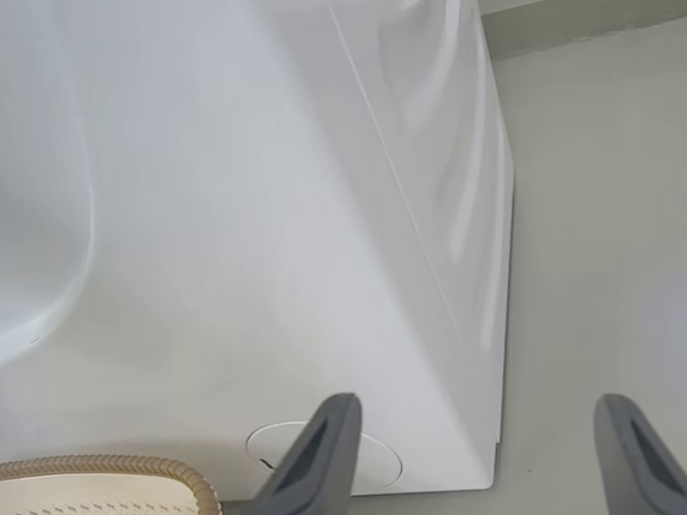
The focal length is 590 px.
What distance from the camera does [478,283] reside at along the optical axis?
406mm

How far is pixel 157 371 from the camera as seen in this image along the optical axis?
33.9 cm

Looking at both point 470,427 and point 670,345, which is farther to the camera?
point 670,345

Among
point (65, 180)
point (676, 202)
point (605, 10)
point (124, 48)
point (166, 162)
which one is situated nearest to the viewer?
point (124, 48)

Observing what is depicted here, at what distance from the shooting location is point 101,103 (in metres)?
0.225

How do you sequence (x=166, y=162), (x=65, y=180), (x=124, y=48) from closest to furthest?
(x=124, y=48), (x=166, y=162), (x=65, y=180)

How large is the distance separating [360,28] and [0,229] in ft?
0.649

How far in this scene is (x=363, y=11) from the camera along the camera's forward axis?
0.265 meters

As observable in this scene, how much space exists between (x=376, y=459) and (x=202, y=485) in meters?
0.102

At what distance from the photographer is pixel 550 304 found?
489mm

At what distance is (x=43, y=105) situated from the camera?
0.252 meters

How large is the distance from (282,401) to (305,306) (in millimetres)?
86

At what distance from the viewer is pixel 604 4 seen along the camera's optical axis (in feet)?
2.507

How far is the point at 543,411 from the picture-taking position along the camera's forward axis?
41.8 cm

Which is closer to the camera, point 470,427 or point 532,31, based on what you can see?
point 470,427

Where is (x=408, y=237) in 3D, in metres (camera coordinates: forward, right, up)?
(0.283, 0.031, 0.010)

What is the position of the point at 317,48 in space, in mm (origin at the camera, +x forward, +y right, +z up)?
(221, -8, 74)

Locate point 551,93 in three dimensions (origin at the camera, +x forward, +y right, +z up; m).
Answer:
(0.733, 0.263, 0.211)

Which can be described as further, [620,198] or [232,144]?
[620,198]

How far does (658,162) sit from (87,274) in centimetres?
51.9

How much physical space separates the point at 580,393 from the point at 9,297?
370 millimetres

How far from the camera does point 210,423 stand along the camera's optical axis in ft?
1.216

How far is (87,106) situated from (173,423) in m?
0.217
